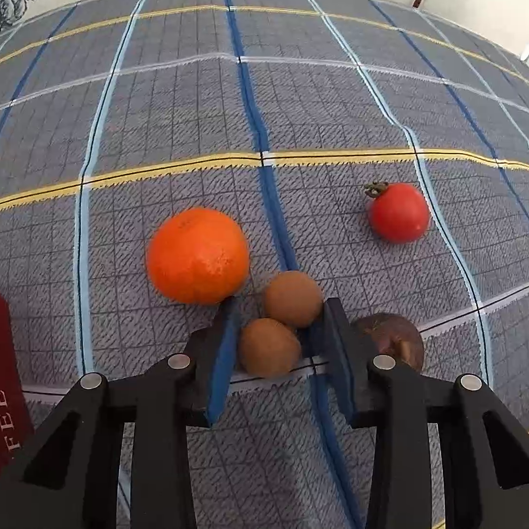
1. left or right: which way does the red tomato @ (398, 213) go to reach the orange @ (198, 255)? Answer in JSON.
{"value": "left"}
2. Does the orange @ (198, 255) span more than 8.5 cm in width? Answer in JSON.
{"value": false}
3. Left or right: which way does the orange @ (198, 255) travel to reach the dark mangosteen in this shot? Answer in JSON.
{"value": "right"}
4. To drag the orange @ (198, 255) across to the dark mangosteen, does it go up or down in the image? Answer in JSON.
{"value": "down"}
